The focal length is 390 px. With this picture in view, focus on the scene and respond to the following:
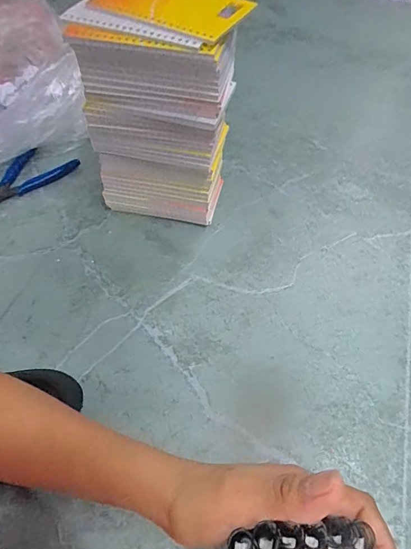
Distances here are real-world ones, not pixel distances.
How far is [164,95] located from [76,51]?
91mm

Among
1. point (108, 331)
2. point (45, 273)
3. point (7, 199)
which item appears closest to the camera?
point (108, 331)

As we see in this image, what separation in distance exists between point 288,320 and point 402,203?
255 millimetres

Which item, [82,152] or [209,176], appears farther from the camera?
[82,152]

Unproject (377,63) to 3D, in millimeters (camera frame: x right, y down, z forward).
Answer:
(347, -424, 780)

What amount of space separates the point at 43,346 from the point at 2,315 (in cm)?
6.5

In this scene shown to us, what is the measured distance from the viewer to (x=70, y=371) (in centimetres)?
37.8

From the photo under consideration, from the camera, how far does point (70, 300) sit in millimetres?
431

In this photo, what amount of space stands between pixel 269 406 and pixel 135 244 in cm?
24.9

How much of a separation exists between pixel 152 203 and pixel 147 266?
0.087 meters

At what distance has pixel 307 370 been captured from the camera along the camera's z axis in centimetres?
37.7

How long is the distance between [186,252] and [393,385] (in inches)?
10.49

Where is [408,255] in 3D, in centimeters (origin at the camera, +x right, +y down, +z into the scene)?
(24.8, -2.3, 46.6)

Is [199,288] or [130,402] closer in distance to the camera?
[130,402]

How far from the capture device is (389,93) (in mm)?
721

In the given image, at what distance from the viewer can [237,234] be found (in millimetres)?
479

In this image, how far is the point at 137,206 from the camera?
1.638 ft

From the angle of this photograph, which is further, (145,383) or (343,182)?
(343,182)

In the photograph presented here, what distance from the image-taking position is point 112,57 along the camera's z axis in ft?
1.194

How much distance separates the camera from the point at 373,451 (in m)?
0.332

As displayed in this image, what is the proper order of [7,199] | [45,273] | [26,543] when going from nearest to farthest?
[26,543] → [45,273] → [7,199]

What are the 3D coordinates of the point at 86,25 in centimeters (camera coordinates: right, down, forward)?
(-10.5, -21.9, 35.0)

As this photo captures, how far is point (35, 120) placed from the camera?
0.535 metres
